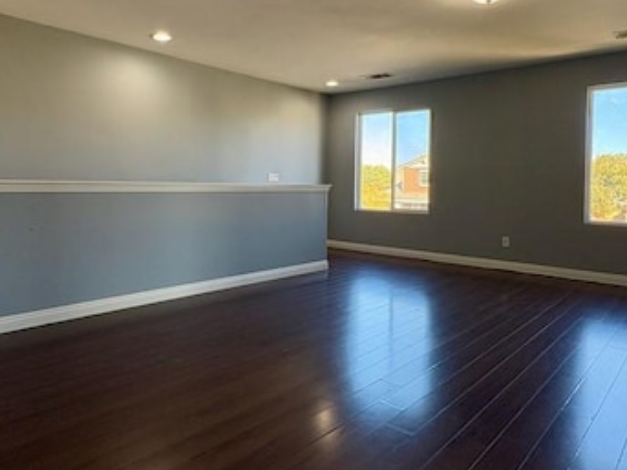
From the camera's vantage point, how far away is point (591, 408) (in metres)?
2.51

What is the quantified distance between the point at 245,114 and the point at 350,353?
4406 mm

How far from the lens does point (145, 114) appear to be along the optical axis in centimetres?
531

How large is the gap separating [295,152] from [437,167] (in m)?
2.15

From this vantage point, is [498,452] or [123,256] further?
[123,256]

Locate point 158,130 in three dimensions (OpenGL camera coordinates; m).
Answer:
(-1.92, 1.29, -5.46)

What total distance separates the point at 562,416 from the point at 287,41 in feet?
13.2

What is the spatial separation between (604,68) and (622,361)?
375 centimetres

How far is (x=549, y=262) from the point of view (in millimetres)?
6071

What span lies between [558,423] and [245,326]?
6.52 feet

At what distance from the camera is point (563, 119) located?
19.0ft

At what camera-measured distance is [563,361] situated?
3.14 meters

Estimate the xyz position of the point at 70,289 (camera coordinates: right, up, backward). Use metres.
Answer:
(-1.88, -0.41, -3.46)

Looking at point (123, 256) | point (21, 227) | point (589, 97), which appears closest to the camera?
point (21, 227)

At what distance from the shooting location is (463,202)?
665 cm

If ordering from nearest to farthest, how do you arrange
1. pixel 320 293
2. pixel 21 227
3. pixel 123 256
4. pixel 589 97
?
pixel 21 227 → pixel 123 256 → pixel 320 293 → pixel 589 97

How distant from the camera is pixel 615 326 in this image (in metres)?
3.96

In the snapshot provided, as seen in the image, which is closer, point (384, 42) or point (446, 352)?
point (446, 352)

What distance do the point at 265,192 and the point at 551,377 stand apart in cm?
312

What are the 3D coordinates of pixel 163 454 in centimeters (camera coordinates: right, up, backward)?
(-60, -84, -187)

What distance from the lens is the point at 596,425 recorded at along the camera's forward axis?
7.73ft

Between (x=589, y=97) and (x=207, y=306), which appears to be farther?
(x=589, y=97)

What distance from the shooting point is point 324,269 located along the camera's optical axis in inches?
230
